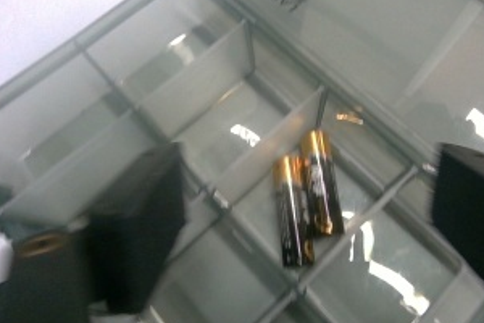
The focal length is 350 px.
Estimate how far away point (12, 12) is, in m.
0.21
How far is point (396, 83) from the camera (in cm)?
18.6
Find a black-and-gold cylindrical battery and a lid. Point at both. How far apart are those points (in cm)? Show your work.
Black-and-gold cylindrical battery: at (315, 146), depth ≈ 16.3 cm
Lid: at (442, 68), depth ≈ 18.8 cm
Gap across the image ≈ 8.3 cm
Depth gap = 18.8 - 16.3 = 2.5 cm
Distance = √(gap across the image² + depth gap²) = √(8.3² + 2.5²) = 8.7 cm
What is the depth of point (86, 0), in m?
0.21
